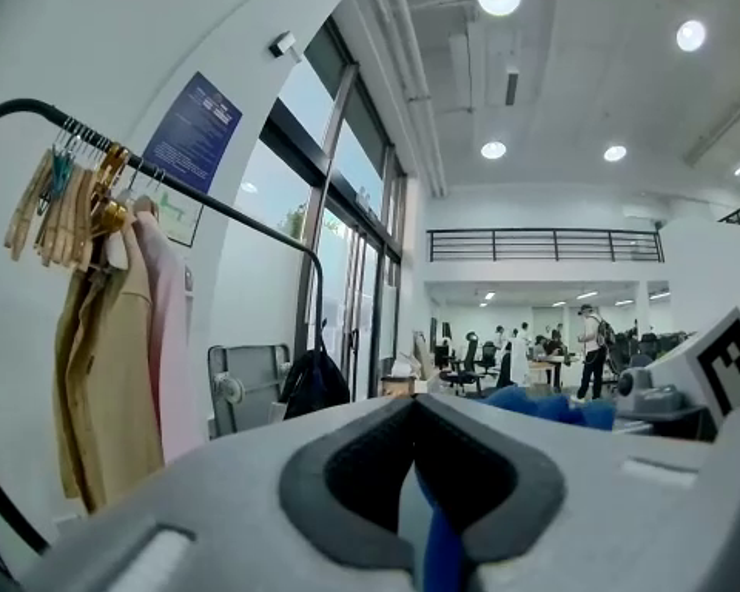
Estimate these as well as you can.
Question: Estimate how far from the lens pixel (285, 195) is.
Answer: Around 5.8 feet.

Question: Which of pixel (474, 292) and pixel (427, 130) is at the greater distance from the camera?
Answer: Pixel (474, 292).

Question: In this picture, how far from the camera is pixel (236, 253)?
Answer: Around 4.5 feet.

Question: Would you say pixel (413, 147) or pixel (433, 193) is farther from the camera?
Answer: Pixel (433, 193).

Question: How far away from the viewer does pixel (585, 278) sit?
Answer: Around 12.6 feet.

Question: Measure pixel (285, 195) to pixel (585, 278), straight line.
Answer: Around 19.1 feet.

Question: For the log: distance between pixel (433, 193) and pixel (474, 292)?
Answer: Around 8.7 feet.

